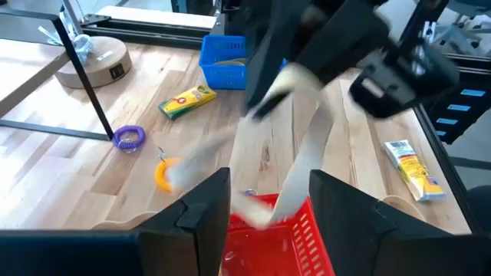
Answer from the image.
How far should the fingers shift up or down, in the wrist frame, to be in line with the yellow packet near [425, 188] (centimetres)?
11.4 centimeters down.
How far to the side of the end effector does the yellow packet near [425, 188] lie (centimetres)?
22.1 centimeters right.
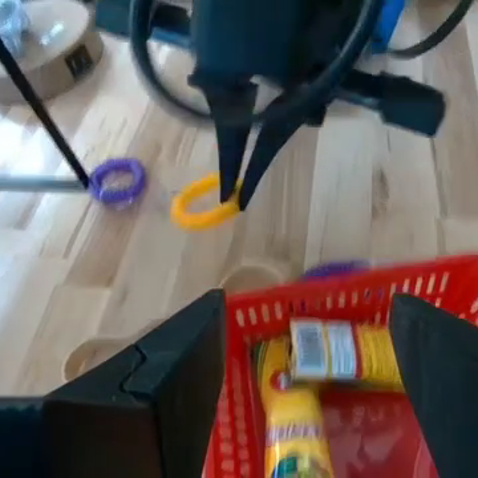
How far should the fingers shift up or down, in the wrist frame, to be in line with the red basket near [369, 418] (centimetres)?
11.4 centimeters down.
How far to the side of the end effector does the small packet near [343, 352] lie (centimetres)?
2.7 centimeters right.
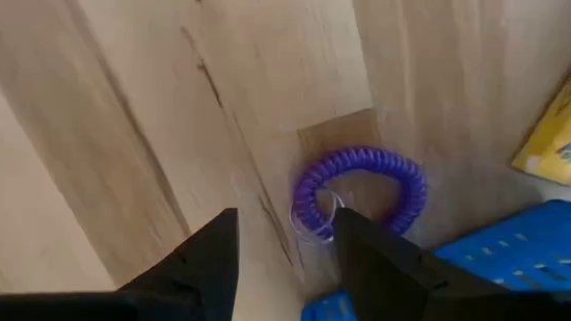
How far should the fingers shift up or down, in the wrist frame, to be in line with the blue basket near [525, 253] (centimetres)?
2.3 centimeters down.
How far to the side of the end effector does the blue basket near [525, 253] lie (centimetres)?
9.1 centimeters right.
